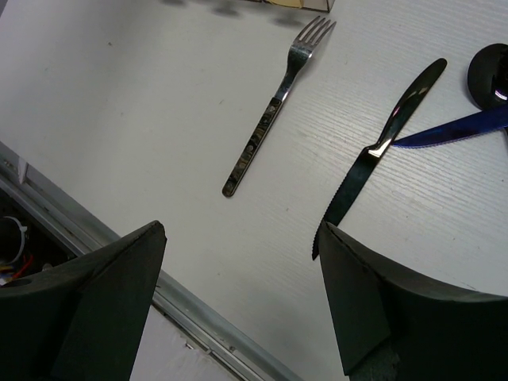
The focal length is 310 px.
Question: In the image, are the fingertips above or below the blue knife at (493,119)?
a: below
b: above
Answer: a

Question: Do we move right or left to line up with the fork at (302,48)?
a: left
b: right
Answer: b

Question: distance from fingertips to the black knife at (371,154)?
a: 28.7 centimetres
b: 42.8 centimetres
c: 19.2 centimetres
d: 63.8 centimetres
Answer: c

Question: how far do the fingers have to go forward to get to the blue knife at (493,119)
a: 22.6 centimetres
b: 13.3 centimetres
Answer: b

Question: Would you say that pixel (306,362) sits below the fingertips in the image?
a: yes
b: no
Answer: a

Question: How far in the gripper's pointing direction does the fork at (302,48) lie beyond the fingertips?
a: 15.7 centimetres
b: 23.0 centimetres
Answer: b

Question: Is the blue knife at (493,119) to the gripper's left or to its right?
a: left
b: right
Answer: b

